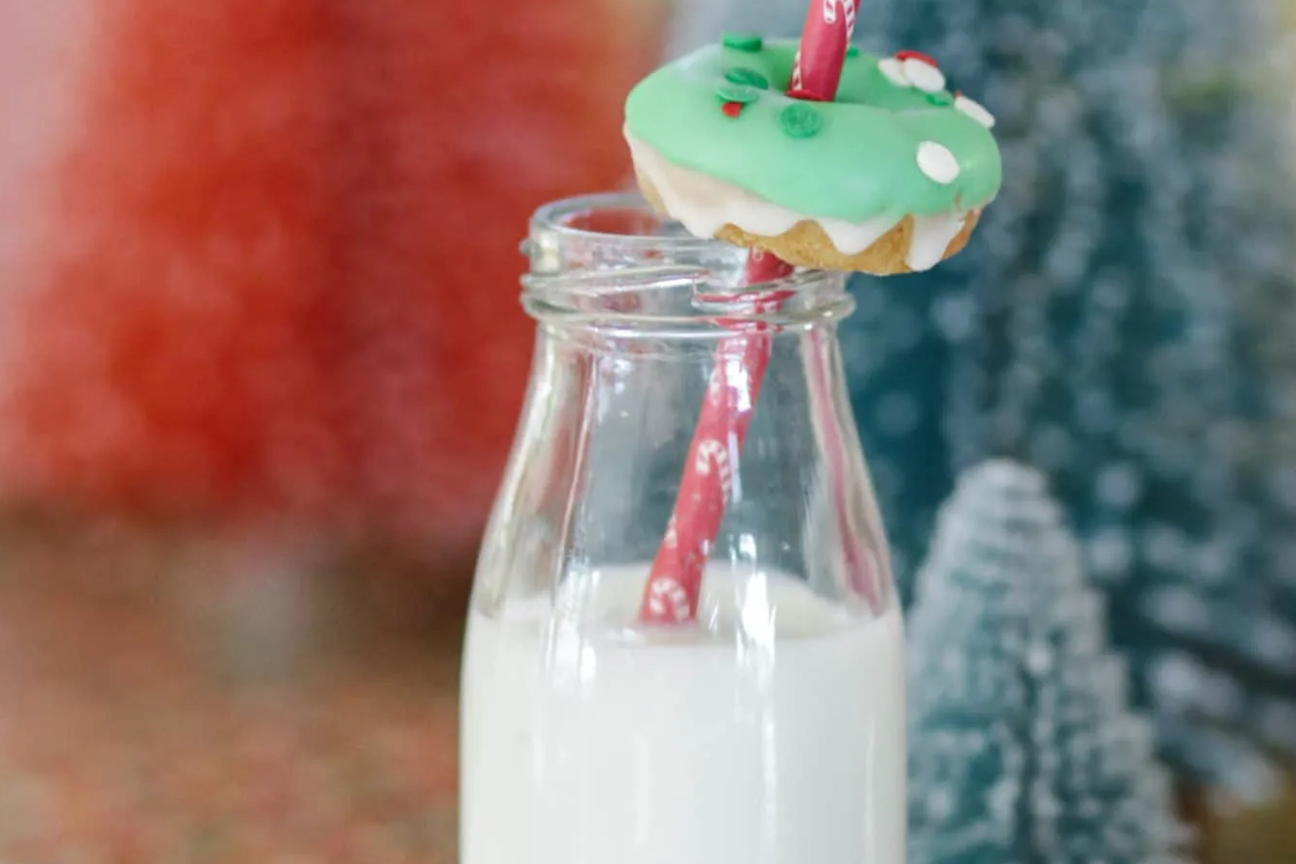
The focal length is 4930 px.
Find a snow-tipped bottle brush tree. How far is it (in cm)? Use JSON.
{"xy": [1031, 809], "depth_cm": 73.3}
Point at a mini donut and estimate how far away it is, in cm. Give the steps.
Pixel: (813, 156)
Edges: (627, 126), (997, 188)
Span in the image = √((997 - 627)² + (188 - 126)²) = 375 px
Actual span ≈ 4.9 cm
Depth = focal length · actual span / span in the image = 4930 · 4.9 / 375 = 64.4 cm
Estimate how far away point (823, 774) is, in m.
0.672
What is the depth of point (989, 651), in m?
0.731
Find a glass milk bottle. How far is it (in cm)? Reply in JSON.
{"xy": [683, 776], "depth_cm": 66.3}
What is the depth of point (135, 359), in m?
1.011
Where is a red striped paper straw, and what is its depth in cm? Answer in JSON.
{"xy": [766, 265], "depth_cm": 67.4}
